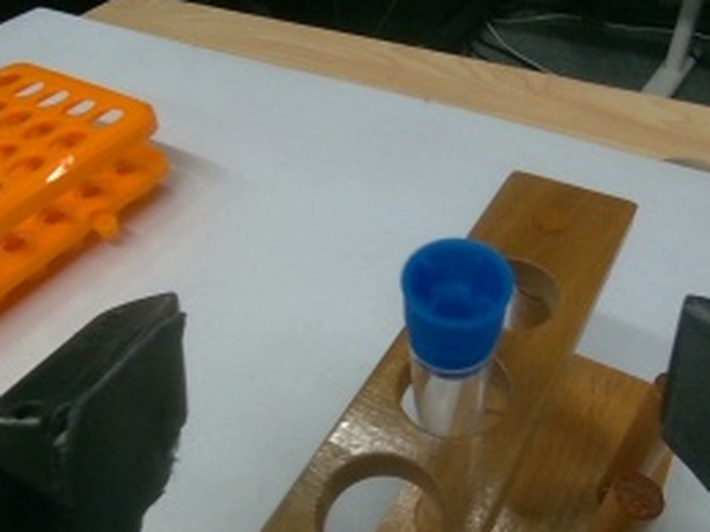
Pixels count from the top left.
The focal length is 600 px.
What's the actual width across the blue cap at (x=456, y=275) (cm)?
1.5 cm
